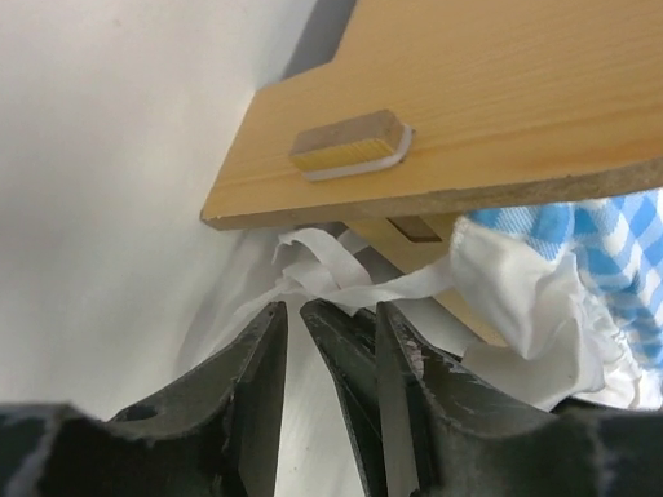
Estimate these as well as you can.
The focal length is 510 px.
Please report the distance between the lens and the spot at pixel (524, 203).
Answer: 10.6 cm
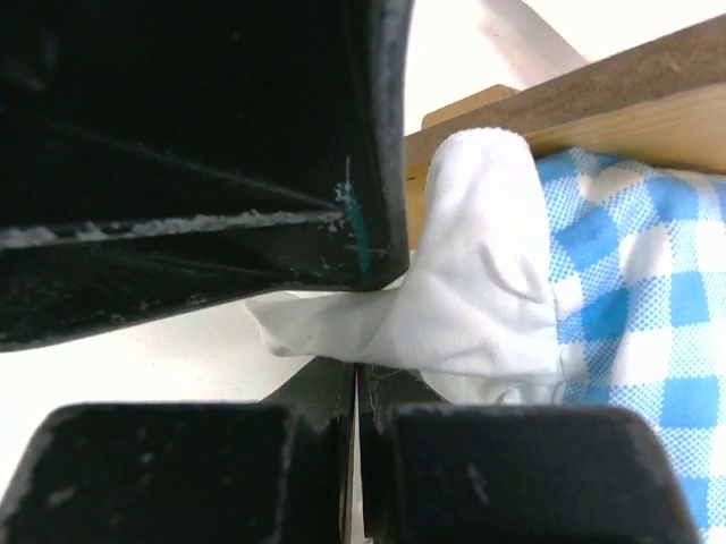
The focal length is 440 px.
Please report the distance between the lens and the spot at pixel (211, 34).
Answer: 3.9 cm
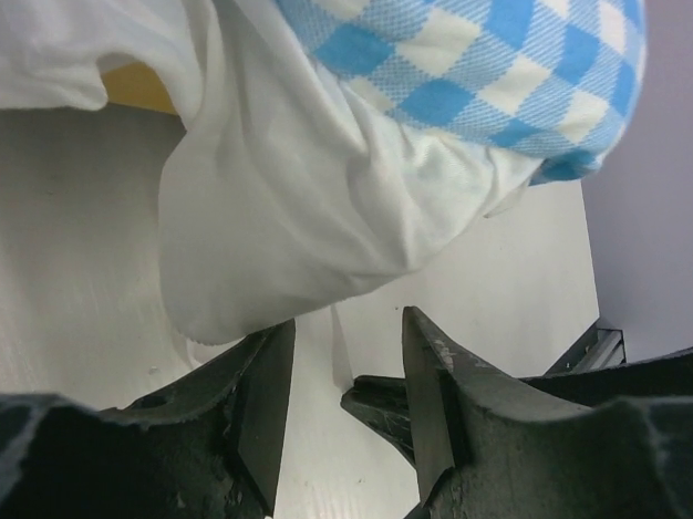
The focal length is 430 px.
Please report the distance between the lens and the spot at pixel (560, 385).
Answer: 14.7 cm
